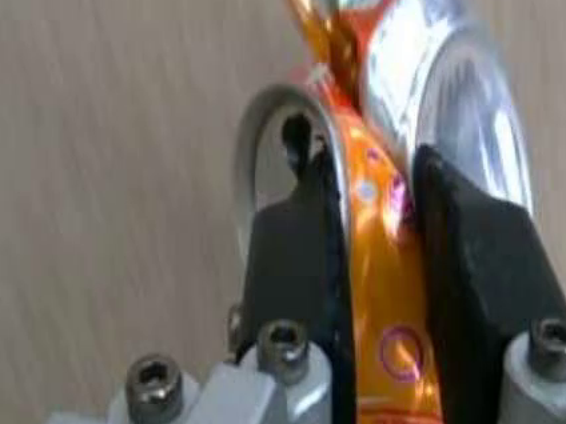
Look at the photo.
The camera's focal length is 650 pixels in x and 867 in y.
Input: Let me know the depth of the crushed can at (393,122). [centimetres] Digits only.
Output: 13.6
Input: Estimate the extra distance from the camera to pixel (554,59) compared with pixel (168,91). [centimetres] Digits only.
Output: 6.7
Input: am i right that pixel (95,12) is further from camera than pixel (351,96)
Output: Yes
Input: I need the actual distance from the crushed can at (393,122) to pixel (43,404), not the on-screen one. [centimetres] Digits only.
Output: 14.3
Input: How far back from the lens is pixel (43,404) in centimetres? Digits only.
Output: 21.6
Input: Find the real distance, not the image one, between pixel (351,96) and pixel (87,310). [centimetres] Digits only.
Output: 13.0
